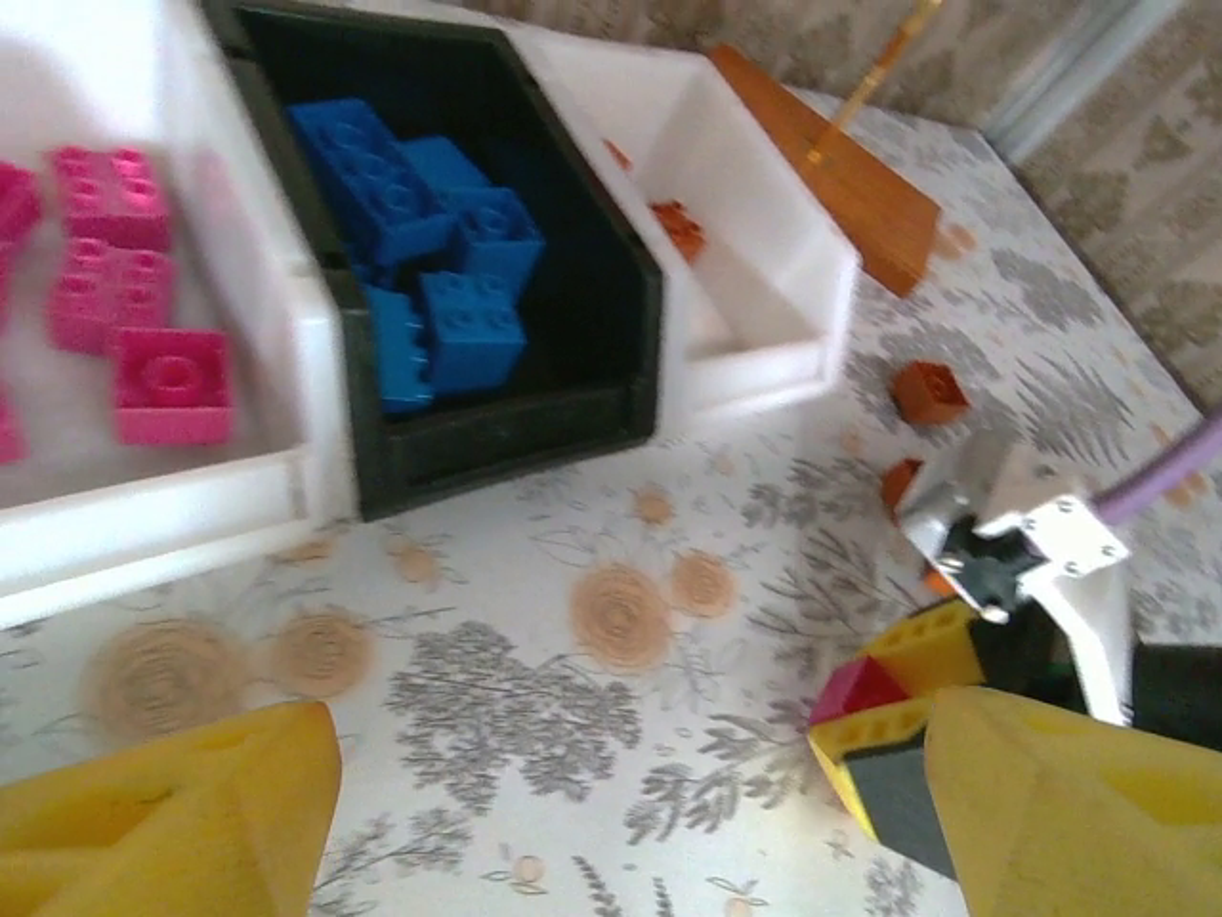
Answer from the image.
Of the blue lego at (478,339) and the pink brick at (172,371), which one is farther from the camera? the blue lego
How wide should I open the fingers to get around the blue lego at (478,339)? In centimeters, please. 3.5 cm
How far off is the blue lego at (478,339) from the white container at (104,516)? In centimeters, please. 12.7 cm
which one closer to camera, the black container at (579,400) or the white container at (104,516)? the white container
